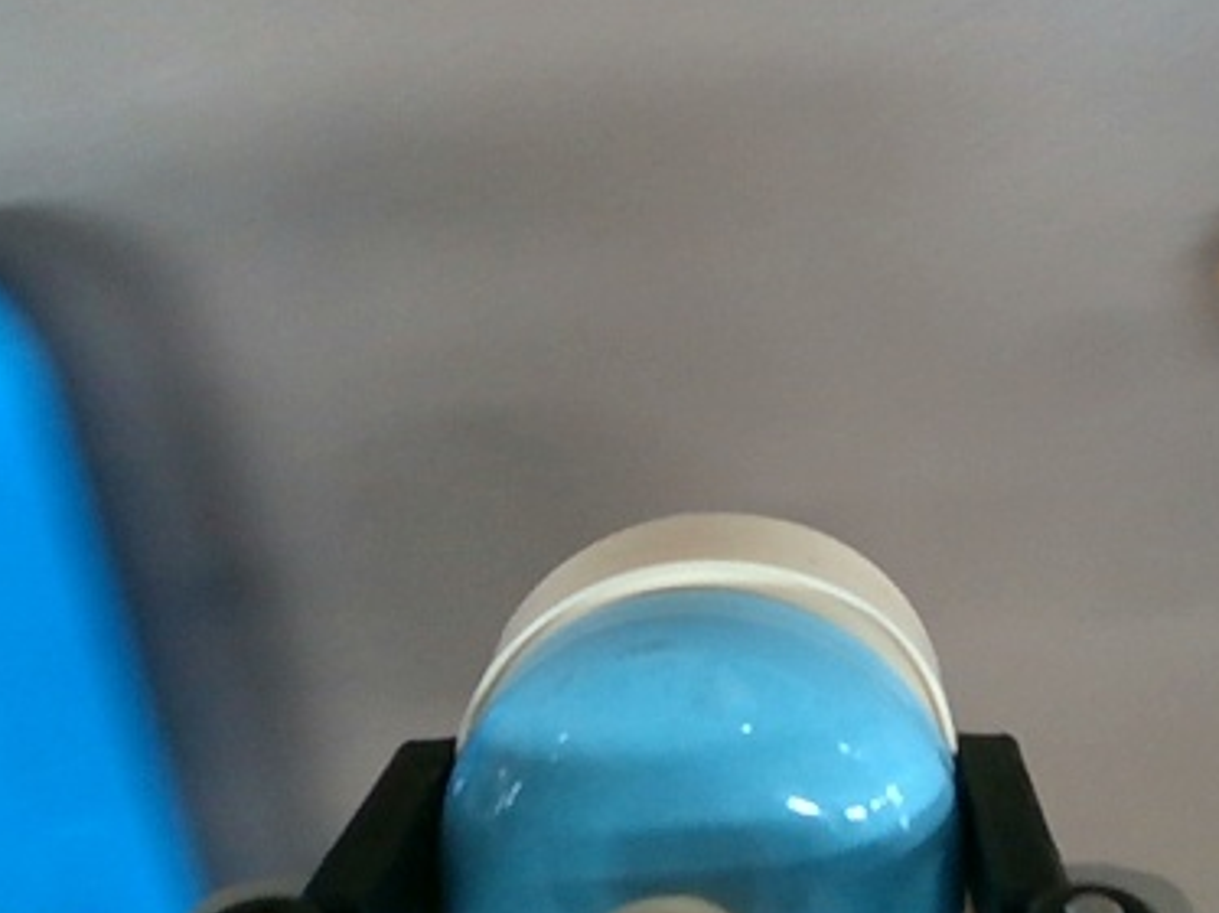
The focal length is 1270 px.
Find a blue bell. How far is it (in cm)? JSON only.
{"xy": [702, 868], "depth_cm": 12.5}
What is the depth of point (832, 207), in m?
0.259
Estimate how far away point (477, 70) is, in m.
0.255
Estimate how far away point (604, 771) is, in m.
0.128
